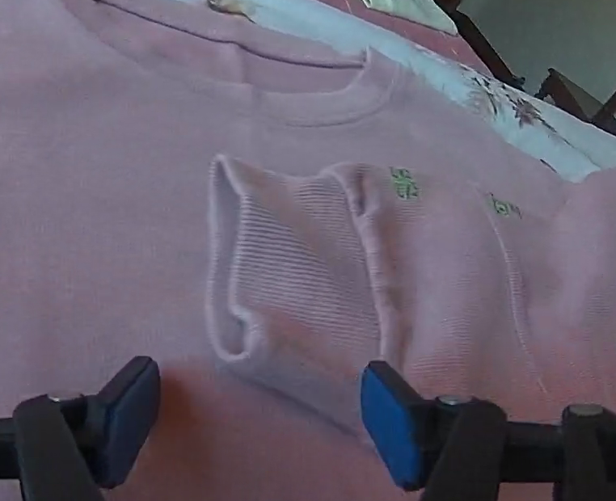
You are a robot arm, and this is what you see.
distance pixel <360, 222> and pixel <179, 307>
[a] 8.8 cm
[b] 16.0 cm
[a] 8.8 cm

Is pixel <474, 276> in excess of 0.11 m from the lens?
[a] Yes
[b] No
[a] Yes

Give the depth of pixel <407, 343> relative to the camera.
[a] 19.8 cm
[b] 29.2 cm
[a] 19.8 cm

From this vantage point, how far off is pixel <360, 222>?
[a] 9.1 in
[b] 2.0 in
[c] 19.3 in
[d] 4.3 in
[a] 9.1 in

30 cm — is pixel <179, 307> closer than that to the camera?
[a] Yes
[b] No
[a] Yes

